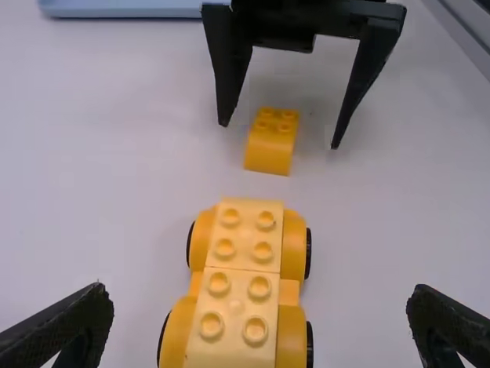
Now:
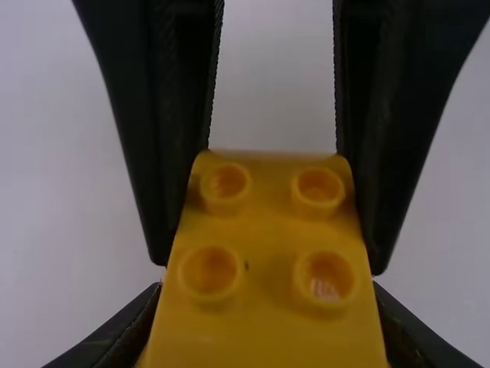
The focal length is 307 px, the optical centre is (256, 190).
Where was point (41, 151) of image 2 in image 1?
[74, 187]
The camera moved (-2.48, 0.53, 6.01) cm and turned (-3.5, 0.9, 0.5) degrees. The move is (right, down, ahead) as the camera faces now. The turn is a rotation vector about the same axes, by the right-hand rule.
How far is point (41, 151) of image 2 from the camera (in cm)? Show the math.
Same point in image 1: (74, 187)
Lens distortion: small
Corrected for the turn = (74, 187) rotated by (3.5, -0.9, -0.5) degrees = (67, 170)
Shift in x = 67 - 41 = 26 px
Pixels from centre = 67 - 256 = -189 px
Depth = (focal length · move right - pixels from centre · move ahead) / shift = (307 · (-2.48) - (-189) · 6.01) / 26 = (-761.36 - (-1135.89)) / 26 = 374.53 / 26 = 14.4 cm
